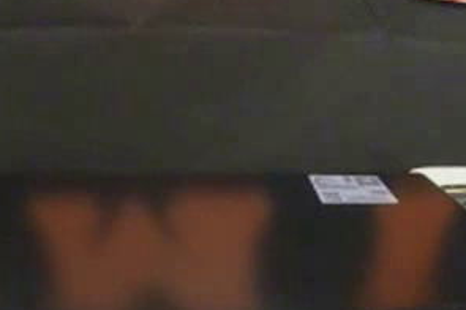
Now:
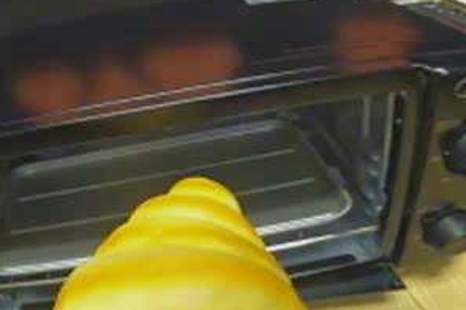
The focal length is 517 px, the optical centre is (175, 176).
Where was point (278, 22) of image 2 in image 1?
[354, 235]
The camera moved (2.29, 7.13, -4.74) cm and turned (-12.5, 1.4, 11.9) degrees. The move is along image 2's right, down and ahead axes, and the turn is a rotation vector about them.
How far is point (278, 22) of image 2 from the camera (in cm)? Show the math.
Match in image 1: (354, 235)
Lens distortion: too large to triangulate
Estimated depth: about 31.4 cm
